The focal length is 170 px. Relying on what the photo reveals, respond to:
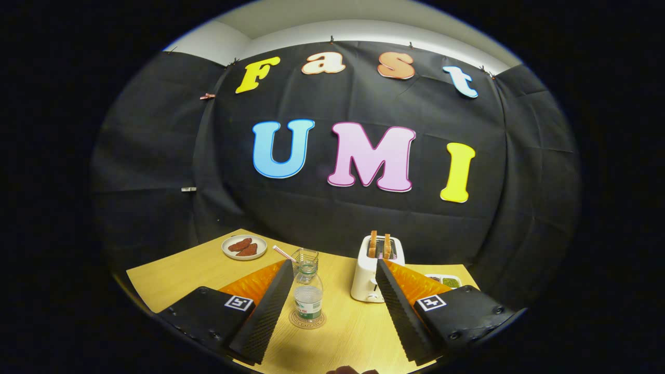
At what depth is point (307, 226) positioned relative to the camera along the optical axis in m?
0.77

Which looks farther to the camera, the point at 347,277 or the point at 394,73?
the point at 394,73

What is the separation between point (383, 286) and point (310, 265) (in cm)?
42.4

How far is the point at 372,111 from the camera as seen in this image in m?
0.65

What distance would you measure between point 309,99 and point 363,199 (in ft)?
1.96

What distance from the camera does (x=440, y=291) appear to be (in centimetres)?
7.6

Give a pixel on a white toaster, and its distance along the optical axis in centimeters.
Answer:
(369, 272), 35.6 centimeters

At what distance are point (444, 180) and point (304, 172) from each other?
61.8 cm

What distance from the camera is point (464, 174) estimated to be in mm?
604

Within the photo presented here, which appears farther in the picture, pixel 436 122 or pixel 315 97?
pixel 315 97

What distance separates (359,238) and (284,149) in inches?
22.39

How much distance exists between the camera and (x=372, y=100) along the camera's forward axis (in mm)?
638

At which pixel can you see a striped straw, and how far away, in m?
(283, 253), 0.444 m

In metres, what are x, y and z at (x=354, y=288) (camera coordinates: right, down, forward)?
(0.047, 0.288, 0.388)

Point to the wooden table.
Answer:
(343,332)

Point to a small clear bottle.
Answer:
[308,293]

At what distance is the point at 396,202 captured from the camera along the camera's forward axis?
67.2 centimetres

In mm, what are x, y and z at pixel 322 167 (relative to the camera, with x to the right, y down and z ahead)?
(-62, -129, 713)

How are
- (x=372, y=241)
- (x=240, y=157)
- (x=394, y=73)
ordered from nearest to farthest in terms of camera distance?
(x=372, y=241)
(x=394, y=73)
(x=240, y=157)

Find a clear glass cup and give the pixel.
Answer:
(305, 257)

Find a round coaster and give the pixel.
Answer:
(307, 325)

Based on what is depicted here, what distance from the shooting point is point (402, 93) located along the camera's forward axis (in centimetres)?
60.7

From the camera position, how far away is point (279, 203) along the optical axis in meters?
0.78
